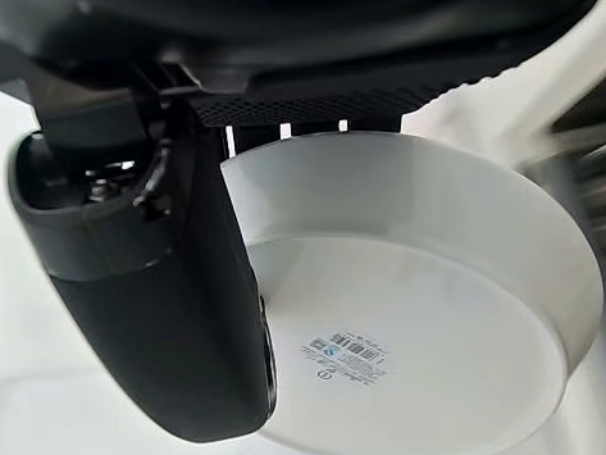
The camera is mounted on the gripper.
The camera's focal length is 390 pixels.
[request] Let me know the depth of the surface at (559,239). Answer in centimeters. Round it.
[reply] It's about 15 centimeters away.
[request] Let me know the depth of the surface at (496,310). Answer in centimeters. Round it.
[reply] It's about 14 centimeters away.
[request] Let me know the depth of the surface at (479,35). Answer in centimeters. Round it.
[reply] It's about 5 centimeters away.
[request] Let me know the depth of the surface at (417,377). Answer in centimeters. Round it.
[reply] It's about 16 centimeters away.
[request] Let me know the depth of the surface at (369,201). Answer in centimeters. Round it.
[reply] It's about 12 centimeters away.
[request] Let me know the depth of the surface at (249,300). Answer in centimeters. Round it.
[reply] It's about 8 centimeters away.
